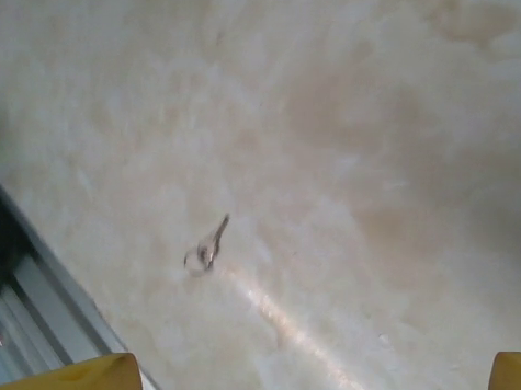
(1) Would a rightward sideways sweep of the gripper, in the camera's view, be the direction that could clip the grey metal rail located at (27, 316)?
Solution: No.
(2) If the grey metal rail located at (27, 316) slid straight toward the gripper, which way would it move across this image, right or left?
Solution: Right.
